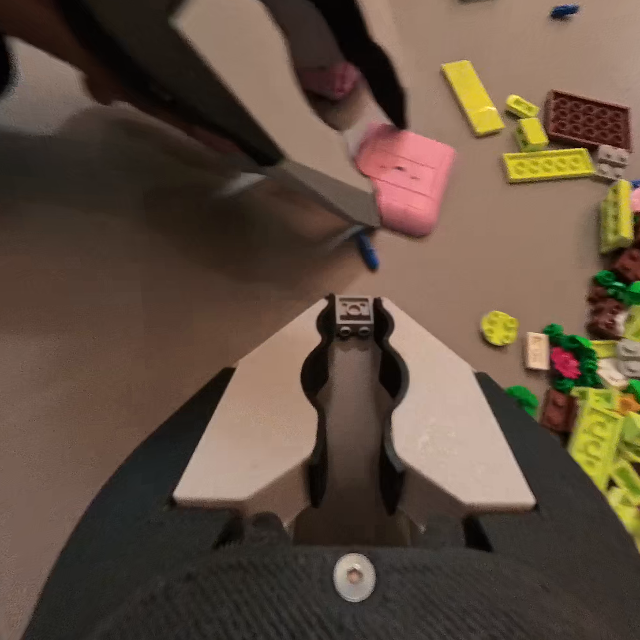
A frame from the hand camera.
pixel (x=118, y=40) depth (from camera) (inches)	3.3
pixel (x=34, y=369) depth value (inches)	5.9
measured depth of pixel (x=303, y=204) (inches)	6.8
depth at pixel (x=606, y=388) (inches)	5.5
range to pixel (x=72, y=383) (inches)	5.8
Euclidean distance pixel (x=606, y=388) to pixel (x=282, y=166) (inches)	6.2
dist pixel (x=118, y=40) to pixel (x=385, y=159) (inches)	4.5
